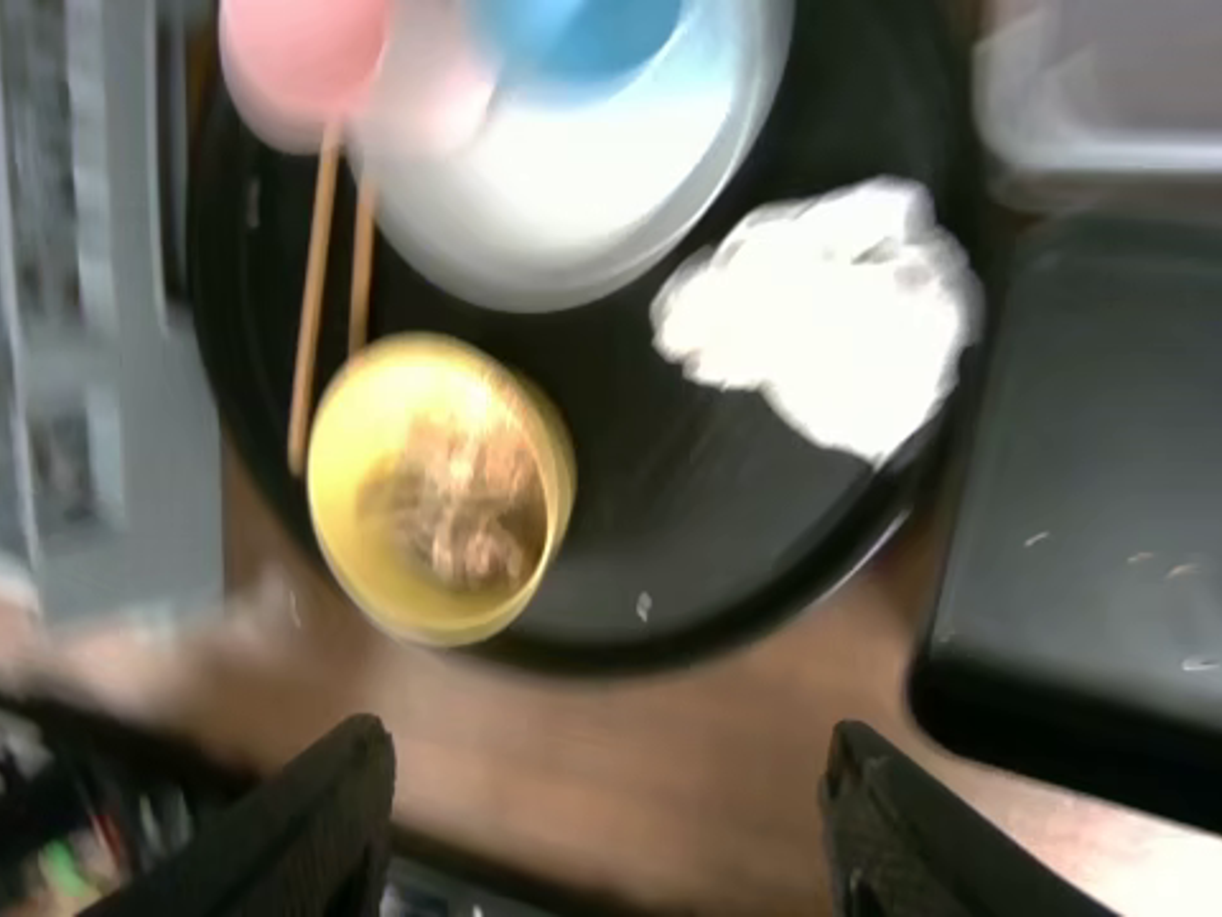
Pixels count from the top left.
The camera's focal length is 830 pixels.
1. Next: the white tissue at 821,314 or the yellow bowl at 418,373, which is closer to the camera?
The white tissue is closer.
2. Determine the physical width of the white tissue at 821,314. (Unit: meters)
Around 0.092 meters across.
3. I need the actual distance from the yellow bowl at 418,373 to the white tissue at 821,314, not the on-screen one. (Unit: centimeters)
They're about 16.2 centimeters apart.
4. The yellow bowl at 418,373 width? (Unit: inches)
Probably around 4.6 inches.
